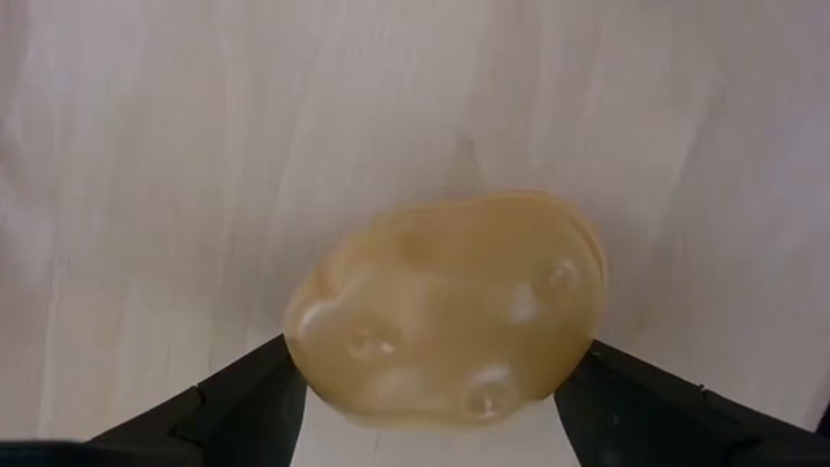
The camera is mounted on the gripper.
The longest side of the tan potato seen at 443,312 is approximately 0.059 m.
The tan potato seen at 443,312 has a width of 0.040 m.
